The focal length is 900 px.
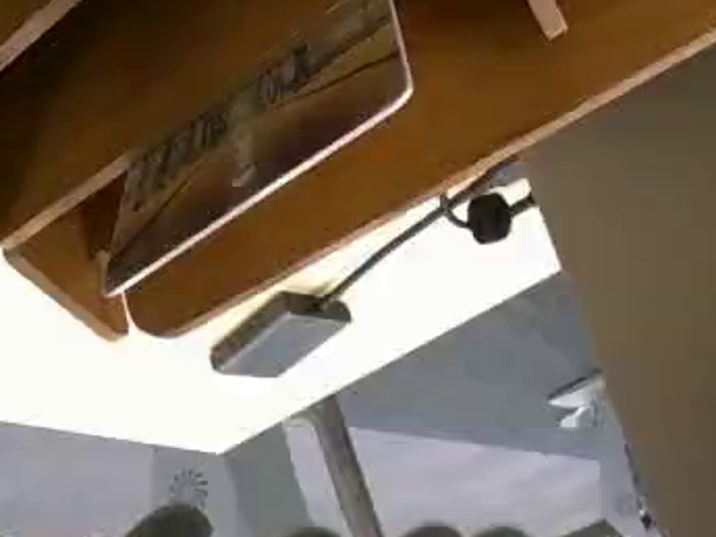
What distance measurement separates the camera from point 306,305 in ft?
1.589

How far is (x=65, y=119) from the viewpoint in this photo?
6.51 inches

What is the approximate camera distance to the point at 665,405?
10.80 inches

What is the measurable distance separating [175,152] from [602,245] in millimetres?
200

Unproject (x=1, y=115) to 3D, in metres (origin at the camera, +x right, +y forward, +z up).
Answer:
(-0.068, 0.171, 0.029)

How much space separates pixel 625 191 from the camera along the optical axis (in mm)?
318

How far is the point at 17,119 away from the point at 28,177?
0.045 feet

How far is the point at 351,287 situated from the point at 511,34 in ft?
1.107

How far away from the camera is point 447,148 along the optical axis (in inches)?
6.22

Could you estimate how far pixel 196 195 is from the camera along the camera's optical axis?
133 mm

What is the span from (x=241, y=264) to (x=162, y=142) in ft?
0.093

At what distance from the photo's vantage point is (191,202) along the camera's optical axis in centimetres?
13.3

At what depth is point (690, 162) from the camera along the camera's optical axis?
0.310 metres

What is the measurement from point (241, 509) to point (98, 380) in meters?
1.077

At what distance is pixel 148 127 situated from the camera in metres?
0.154

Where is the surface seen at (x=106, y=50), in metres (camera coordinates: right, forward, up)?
(-0.046, 0.168, 0.040)

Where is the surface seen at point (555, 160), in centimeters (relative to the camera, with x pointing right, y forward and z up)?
(7.2, 34.3, 3.9)

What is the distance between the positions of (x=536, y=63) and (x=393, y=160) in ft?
0.094
